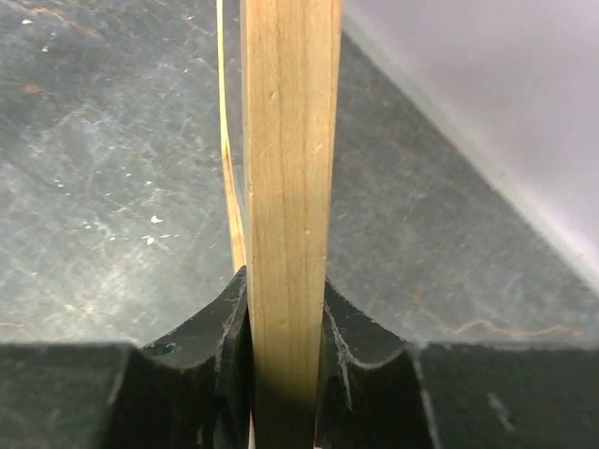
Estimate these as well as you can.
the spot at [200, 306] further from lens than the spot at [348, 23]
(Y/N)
N

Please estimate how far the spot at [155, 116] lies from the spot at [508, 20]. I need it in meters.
0.397

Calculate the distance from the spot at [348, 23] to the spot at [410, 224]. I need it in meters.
0.288

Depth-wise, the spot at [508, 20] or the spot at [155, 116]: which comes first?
spot at [508, 20]

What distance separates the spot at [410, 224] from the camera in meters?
0.497

